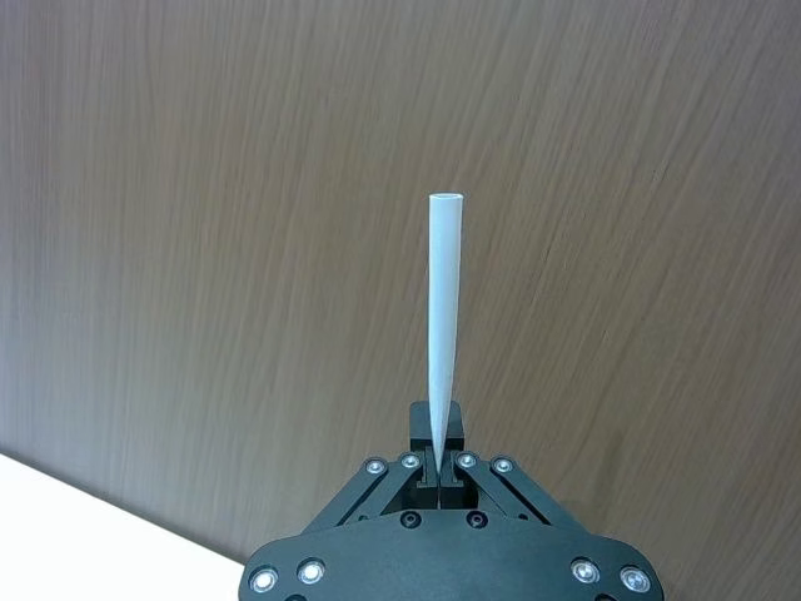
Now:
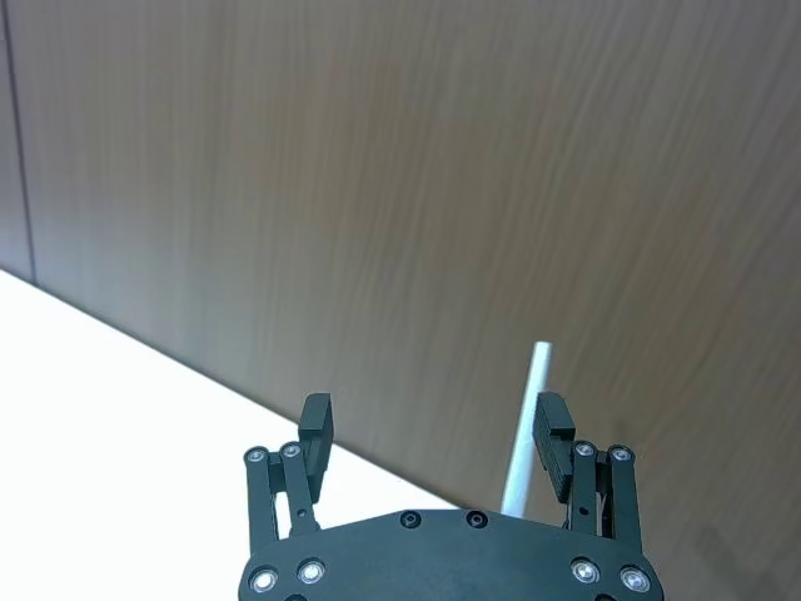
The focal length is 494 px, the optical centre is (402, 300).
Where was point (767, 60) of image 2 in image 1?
[625, 158]
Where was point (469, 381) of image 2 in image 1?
[346, 471]
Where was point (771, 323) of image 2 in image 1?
[641, 412]
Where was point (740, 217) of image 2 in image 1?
[608, 307]
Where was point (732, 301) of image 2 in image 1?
[605, 390]
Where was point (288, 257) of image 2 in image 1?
[135, 334]
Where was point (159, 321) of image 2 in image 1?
out of view
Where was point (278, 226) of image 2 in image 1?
[122, 299]
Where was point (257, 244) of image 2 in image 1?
[97, 319]
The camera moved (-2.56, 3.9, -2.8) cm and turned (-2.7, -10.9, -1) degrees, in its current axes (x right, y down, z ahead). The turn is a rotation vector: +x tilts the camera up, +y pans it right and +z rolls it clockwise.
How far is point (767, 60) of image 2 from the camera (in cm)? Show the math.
In image 1: (625, 158)
Lens distortion: small
Corrected for the turn = (625, 158) rotated by (2.7, 10.9, 1) degrees = (758, 119)
Shift in y = 119 - 60 = 59 px
Pixels from centre = 119 - 300 = -181 px
Depth = (focal length * move down - pixels from centre * move ahead) / shift = (494 * 3.9 - (-181) * (-2.8)) / 59 = (1926.6 - 506.8) / 59 = 1419.8 / 59 = 24.1 cm
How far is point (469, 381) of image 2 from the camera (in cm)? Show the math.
In image 1: (346, 471)
Lens distortion: small
Corrected for the turn = (346, 471) rotated by (2.7, 10.9, 1) degrees = (438, 445)
Shift in y = 445 - 381 = 64 px
Pixels from centre = 445 - 300 = 145 px
Depth = (focal length * move down - pixels from centre * move ahead) / shift = (494 * 3.9 - 145 * (-2.8)) / 64 = (1926.6 - (-406)) / 64 = 2332.6 / 64 = 36.4 cm
